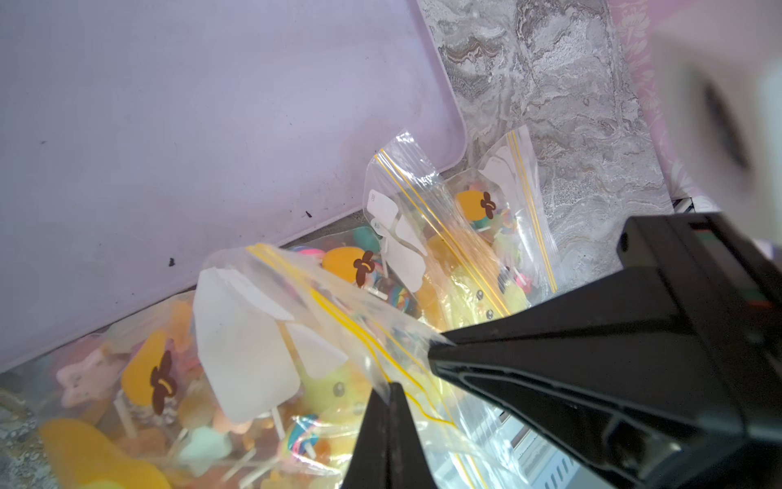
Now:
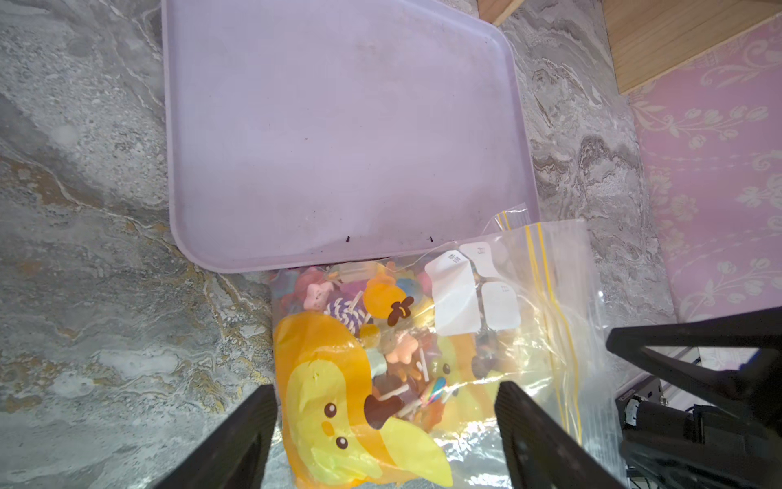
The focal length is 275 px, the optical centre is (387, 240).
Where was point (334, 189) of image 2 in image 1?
[124, 201]
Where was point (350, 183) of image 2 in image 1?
[150, 184]
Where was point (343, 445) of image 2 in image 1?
out of view
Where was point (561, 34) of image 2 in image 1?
out of view
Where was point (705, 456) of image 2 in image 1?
on the gripper
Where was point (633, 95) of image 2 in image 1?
out of view
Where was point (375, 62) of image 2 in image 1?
out of view
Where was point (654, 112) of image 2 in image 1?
out of view
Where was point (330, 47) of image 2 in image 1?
out of view
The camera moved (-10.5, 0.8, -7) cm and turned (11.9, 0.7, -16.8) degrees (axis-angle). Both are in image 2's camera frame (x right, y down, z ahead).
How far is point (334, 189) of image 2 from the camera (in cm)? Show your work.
In image 1: (124, 201)
Lens distortion: small
Without the rotation = (124, 201) rotated by (-11.9, -0.7, 16.8) degrees = (141, 184)
Disparity in x = 141 - 334 = -193 px
Pixels from centre = 141 - 387 = -246 px
Depth = (focal length * move right - pixels from centre * move ahead) / disparity = (275 * (-10.5) - (-246) * (-7)) / (-193) = (-2887.5 - 1722) / (-193) = -4609.5 / (-193) = 23.9 cm
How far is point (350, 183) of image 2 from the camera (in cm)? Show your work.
In image 1: (150, 184)
Lens distortion: small
Without the rotation = (150, 184) rotated by (-11.9, -0.7, 16.8) degrees = (172, 177)
Disparity in x = 172 - 350 = -178 px
Pixels from centre = 172 - 387 = -215 px
Depth = (focal length * move right - pixels from centre * move ahead) / disparity = (275 * (-10.5) - (-215) * (-7)) / (-178) = (-2887.5 - 1505) / (-178) = -4392.5 / (-178) = 24.7 cm
